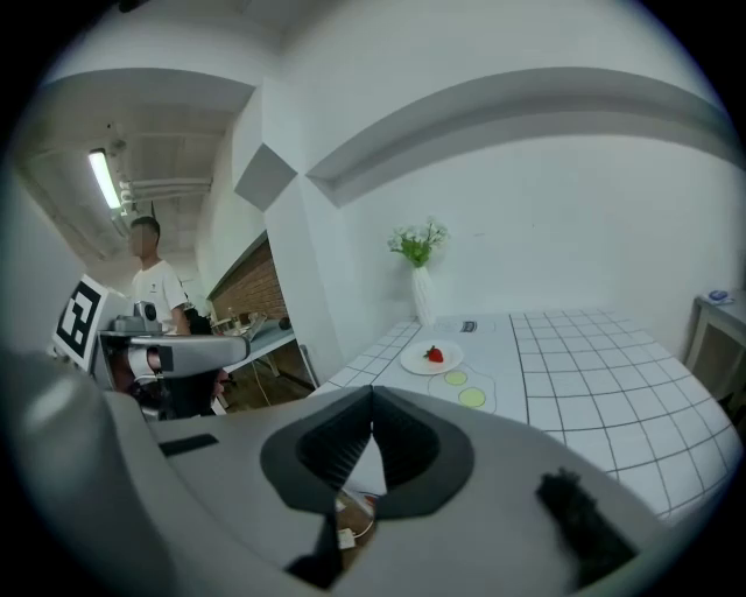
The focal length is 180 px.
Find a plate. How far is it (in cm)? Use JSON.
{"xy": [414, 364], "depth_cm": 39.5}
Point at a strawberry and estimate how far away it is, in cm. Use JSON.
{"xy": [434, 353], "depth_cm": 38.7}
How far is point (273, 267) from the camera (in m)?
1.33
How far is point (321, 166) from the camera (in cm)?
62.6
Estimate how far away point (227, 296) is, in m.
2.49
